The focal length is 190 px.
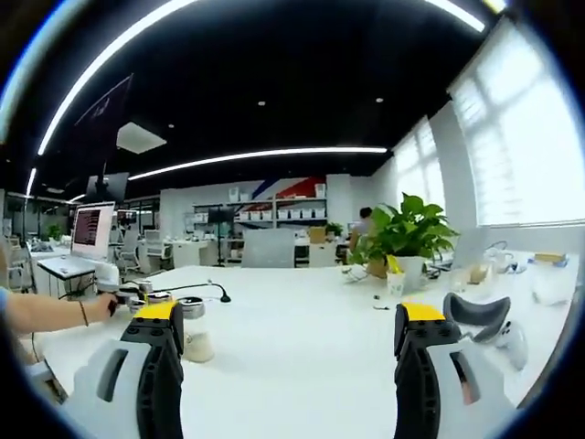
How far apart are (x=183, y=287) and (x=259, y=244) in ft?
3.153

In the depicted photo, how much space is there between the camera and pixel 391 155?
393.1 centimetres

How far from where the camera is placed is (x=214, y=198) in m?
5.488

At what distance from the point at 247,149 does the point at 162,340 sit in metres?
4.259

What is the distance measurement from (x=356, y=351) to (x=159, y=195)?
679.0 cm

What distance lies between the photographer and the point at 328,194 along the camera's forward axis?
5.420 meters

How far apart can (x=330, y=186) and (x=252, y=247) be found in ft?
13.962

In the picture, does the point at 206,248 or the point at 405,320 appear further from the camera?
the point at 206,248

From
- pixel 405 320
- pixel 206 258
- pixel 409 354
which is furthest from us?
pixel 206 258

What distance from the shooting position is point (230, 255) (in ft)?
17.125

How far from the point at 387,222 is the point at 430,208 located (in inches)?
7.36

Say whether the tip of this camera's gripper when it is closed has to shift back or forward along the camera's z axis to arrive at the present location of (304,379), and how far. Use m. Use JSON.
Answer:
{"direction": "forward", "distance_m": 0.105}

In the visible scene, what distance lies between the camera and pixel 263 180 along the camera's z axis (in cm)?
561.2

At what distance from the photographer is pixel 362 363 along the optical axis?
0.254 metres

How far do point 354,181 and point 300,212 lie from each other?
1.875 meters

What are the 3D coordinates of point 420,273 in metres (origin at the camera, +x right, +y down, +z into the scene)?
(0.492, 0.209, 0.593)

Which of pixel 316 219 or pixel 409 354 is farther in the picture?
pixel 316 219

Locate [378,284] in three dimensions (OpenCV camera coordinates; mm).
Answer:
(370, 277, 716)

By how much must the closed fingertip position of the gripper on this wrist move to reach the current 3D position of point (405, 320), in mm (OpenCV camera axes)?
(51, 0, -48)

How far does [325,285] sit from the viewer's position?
2.584 ft

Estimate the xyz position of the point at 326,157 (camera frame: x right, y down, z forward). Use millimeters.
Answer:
(926, -1572, 4724)

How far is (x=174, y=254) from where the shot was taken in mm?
3174

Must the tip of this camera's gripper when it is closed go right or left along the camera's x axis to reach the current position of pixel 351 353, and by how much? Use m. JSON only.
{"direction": "right", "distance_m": 0.106}

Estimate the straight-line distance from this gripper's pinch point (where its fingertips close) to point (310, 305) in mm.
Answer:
501

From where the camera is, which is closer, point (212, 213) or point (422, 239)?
point (422, 239)

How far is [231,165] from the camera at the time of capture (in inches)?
193.22

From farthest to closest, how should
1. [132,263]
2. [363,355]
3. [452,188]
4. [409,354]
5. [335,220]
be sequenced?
[335,220]
[132,263]
[452,188]
[363,355]
[409,354]
